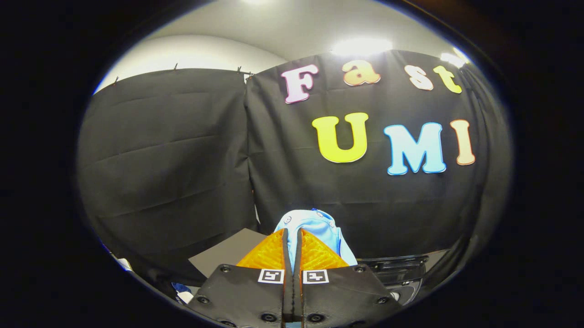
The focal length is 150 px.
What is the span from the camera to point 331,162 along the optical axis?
33.04 inches

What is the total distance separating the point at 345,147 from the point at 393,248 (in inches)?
32.50

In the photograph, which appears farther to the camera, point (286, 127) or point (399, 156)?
point (286, 127)

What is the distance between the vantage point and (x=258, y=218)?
1.04 metres

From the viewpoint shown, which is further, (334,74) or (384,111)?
(334,74)

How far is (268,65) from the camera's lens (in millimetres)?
1489

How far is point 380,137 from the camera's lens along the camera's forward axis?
2.233 ft

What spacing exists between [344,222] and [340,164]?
1.364 feet

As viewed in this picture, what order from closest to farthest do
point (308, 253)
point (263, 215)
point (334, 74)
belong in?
point (308, 253) < point (334, 74) < point (263, 215)

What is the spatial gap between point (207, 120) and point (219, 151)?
0.831ft

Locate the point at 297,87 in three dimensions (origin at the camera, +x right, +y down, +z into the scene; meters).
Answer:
(0.010, -0.623, 0.840)

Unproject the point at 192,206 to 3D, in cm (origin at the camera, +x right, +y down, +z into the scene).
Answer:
(-60.6, 23.9, 69.5)

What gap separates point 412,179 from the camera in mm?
614

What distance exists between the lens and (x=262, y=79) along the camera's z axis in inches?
36.47

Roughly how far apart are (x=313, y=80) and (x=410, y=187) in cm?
93.0

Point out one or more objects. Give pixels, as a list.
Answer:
- light blue garment (310, 223)
- white ceiling (283, 32)
- dark washing machine (397, 268)

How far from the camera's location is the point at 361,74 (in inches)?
25.15

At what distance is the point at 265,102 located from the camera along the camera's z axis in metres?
0.94
